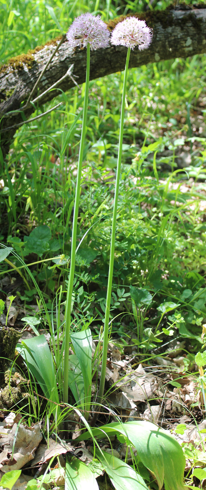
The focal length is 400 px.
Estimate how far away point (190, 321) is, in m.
1.04
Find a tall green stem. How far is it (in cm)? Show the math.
Location: (73, 235)
Edge pixels: (63, 401), (88, 43)
Size in pixels = sqrt((88 - 63)^2 + (401 - 43)^2) = 359 px
Actual size: about 61.6 cm
Distance = focal length * actual size / size in pixels = 400 * 61.6 / 359 = 68.6 cm
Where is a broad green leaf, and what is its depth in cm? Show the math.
Location: (84, 361)
Edge pixels: (82, 332), (86, 418)
Size in pixels = sqrt((86 - 82)^2 + (418 - 332)^2) = 86 px
Actual size: about 16.9 cm
Distance = focal length * actual size / size in pixels = 400 * 16.9 / 86 = 78.6 cm
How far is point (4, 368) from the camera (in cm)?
80.0
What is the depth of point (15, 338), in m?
0.80
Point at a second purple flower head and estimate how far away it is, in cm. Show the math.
Location: (132, 34)
Edge pixels: (112, 33), (152, 35)
Size in pixels = sqrt((152 - 112)^2 + (35 - 33)^2) = 40 px
Actual size: about 6.5 cm
Distance = focal length * actual size / size in pixels = 400 * 6.5 / 40 = 65.0 cm
